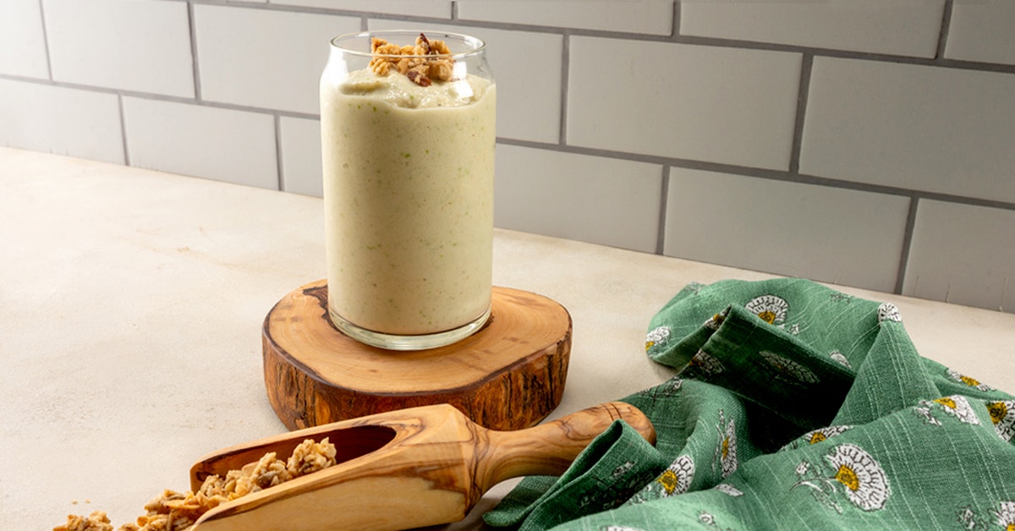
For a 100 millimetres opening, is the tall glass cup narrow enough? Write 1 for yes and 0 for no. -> 1
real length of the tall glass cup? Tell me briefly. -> 141 millimetres, roughly.
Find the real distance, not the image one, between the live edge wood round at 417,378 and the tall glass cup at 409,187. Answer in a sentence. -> I get 84 millimetres.
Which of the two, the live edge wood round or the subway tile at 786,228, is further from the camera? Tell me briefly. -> Looks like the subway tile.
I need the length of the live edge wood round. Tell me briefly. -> Roughly 137 millimetres at its longest.
